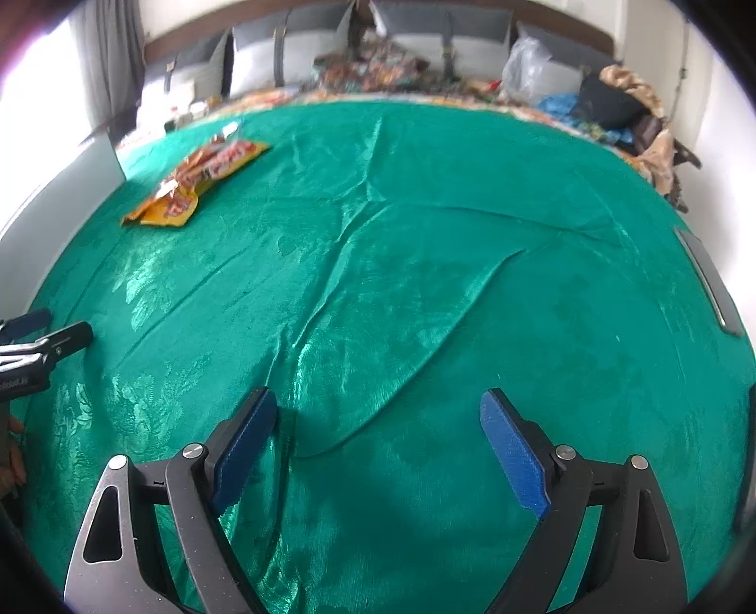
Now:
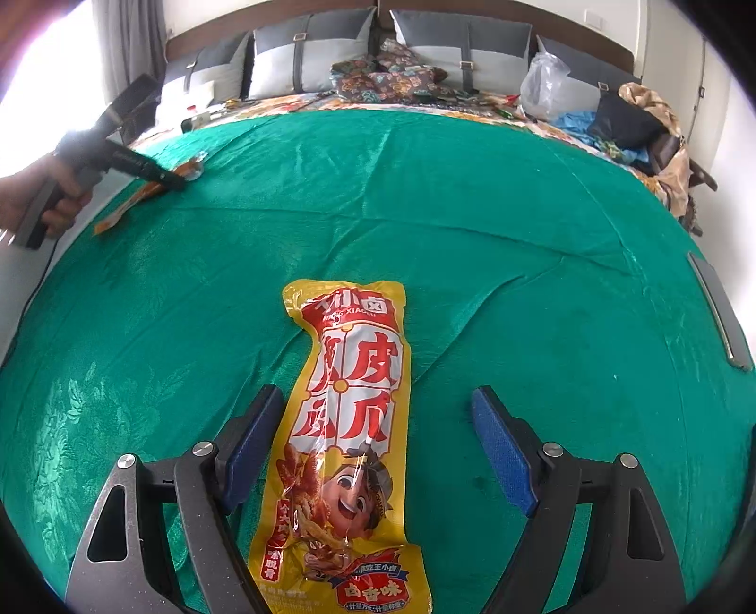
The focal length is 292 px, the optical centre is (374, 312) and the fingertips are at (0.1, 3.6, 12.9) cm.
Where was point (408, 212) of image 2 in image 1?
[411, 194]
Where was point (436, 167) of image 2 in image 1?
[429, 152]
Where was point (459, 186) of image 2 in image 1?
[453, 169]
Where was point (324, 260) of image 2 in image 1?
[337, 242]
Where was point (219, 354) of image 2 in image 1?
[239, 338]
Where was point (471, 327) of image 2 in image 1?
[484, 296]
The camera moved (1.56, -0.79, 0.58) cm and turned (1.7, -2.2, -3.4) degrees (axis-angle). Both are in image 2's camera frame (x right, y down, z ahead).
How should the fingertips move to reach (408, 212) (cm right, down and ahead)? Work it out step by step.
Same point in image 1: (411, 194)
Lens distortion: small
Without the rotation = (411, 194) rotated by (-1.7, 2.2, 3.4) degrees = (429, 206)
Shift in x = 429 − 408 = 21 px
Pixels from centre = 429 − 374 = 55 px
Depth = (focal length × move right − pixels from centre × move ahead) / shift = (292 × 1.56 − 55 × 0.58) / 21 = (455.52 − 31.9) / 21 = 423.62 / 21 = 20.2 cm
Right of the camera ≈ 2.5 cm
Down from the camera ≈ -7.2 cm
From the fingertips = (right, down, depth) − fingertips = (2.5, -7.2, 20.2) − (0.1, 3.6, 12.9) = (2.4, -10.8, 7.3) cm
Would closing now pinch that exact spot? no
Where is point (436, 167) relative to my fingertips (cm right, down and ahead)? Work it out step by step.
Same point in image 1: (429, 152)
Lens distortion: too large to triangulate
Depth ≈ 25.5 cm
Right of the camera ≈ 6.1 cm
Down from the camera ≈ -14.1 cm
From the fingertips = (right, down, depth) − fingertips = (6.1, -14.1, 25.5) − (0.1, 3.6, 12.9) = (6.0, -17.7, 12.6) cm
Would closing now pinch that exact spot? no
